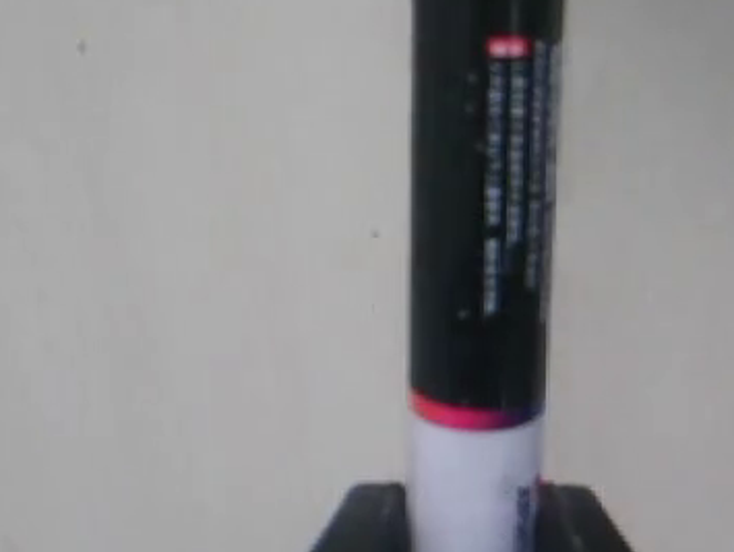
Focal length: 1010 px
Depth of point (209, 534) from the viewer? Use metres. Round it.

0.26 meters.

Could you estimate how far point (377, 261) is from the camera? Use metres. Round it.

0.20 meters.

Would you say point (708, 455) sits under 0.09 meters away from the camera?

No.

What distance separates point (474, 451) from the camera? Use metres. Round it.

0.09 meters.

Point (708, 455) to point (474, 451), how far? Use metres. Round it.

0.12 meters.

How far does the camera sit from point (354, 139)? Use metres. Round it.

0.19 meters.

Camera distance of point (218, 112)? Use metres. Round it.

0.19 meters.

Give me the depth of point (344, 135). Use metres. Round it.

0.19 meters.

